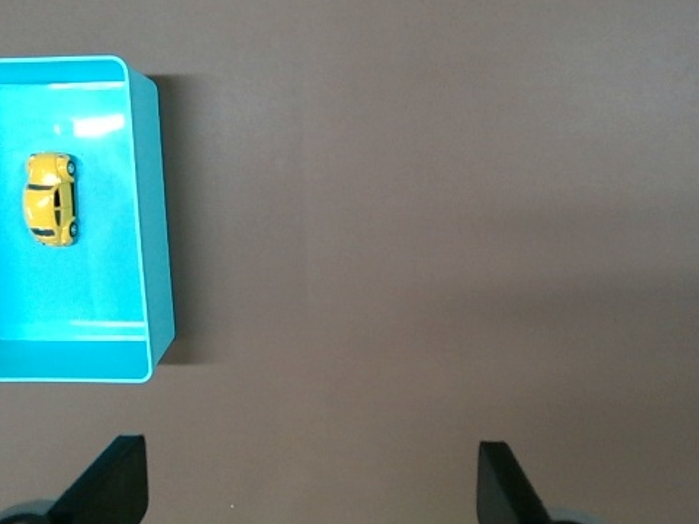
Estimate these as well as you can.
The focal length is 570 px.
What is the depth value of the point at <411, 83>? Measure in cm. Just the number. 61.0
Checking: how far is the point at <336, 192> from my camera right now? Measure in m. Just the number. 0.635
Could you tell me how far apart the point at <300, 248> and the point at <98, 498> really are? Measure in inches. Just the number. 20.9
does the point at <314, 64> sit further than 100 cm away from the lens No.
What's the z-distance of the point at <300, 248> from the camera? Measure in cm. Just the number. 64.8
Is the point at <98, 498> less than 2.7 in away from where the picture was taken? No.
